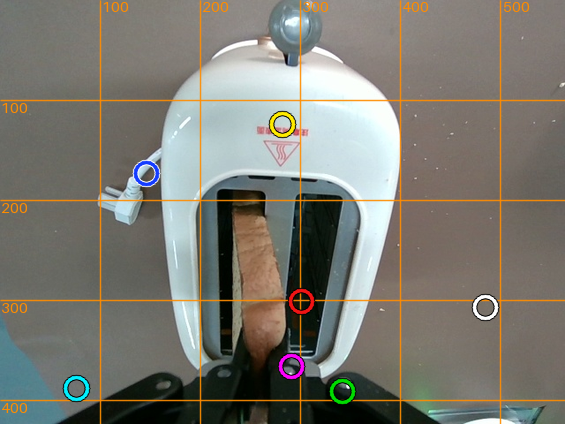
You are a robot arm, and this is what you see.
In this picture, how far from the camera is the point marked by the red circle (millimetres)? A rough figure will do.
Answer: 232
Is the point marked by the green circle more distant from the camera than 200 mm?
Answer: No
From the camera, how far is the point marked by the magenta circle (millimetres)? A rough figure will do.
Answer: 121
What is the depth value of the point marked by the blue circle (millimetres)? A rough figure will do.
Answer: 332
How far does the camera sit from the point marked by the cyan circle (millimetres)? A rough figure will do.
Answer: 487
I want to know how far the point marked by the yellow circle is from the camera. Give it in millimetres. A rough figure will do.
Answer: 154
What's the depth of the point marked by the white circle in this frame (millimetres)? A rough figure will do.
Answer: 447
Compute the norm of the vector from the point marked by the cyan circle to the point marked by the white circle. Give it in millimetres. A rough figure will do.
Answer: 580
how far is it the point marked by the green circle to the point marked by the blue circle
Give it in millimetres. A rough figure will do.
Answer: 290
